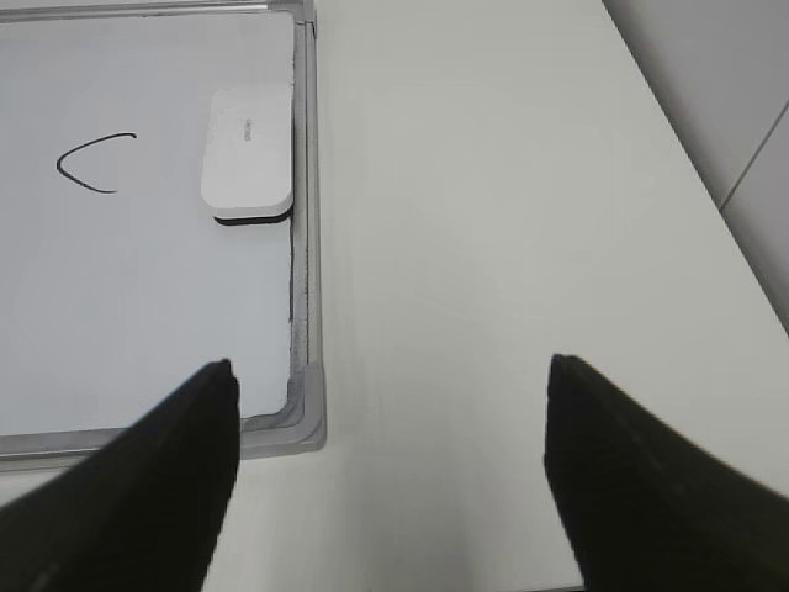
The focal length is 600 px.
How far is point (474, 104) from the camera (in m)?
0.513
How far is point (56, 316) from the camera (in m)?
0.380
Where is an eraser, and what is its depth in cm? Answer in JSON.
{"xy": [249, 151], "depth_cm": 45.5}
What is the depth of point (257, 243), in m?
0.414
